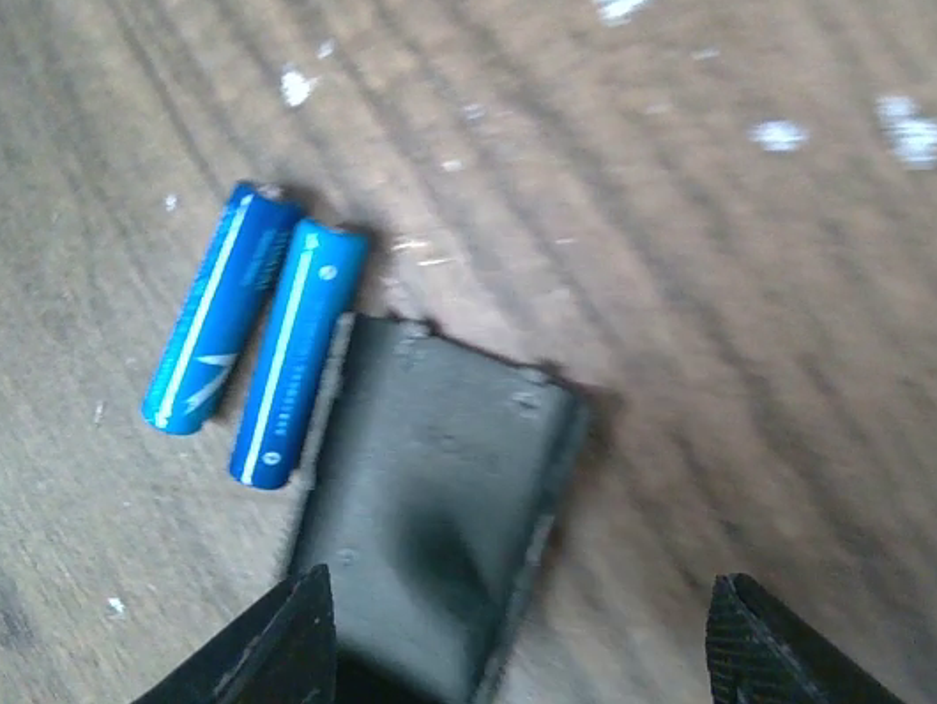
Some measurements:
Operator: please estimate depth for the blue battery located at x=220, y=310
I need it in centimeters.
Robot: 10.8 cm.
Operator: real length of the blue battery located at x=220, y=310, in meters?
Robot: 0.044 m.
